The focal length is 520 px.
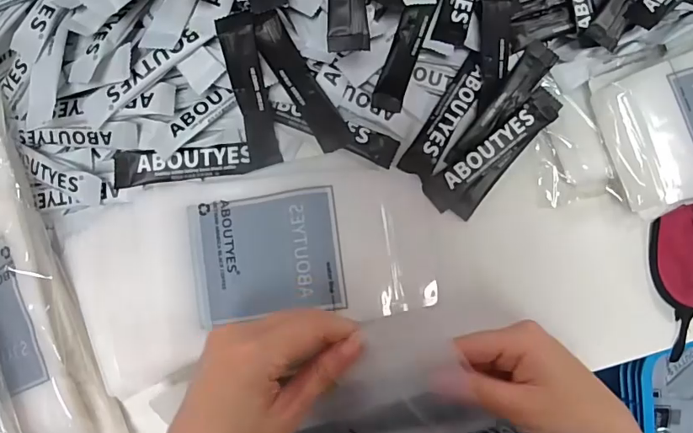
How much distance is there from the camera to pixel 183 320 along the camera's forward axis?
1.125ft

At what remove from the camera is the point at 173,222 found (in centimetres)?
35.2

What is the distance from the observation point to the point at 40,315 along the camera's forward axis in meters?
0.300

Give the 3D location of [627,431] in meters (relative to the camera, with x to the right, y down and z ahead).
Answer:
(0.171, 0.126, 0.261)

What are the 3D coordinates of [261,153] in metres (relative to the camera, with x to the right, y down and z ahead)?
(-0.061, -0.046, 0.371)

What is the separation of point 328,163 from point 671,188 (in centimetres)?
26.6

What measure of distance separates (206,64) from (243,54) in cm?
2.6

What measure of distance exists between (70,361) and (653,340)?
0.461 meters

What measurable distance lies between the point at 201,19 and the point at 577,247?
0.328 m

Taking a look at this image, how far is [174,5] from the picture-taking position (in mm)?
317

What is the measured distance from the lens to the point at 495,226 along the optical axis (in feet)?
1.262

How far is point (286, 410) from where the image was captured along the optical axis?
0.244 meters

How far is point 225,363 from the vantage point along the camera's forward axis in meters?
0.233

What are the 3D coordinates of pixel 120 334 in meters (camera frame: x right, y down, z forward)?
(-0.160, 0.077, 0.333)

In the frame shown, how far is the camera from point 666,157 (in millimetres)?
346

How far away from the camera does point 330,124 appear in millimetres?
373
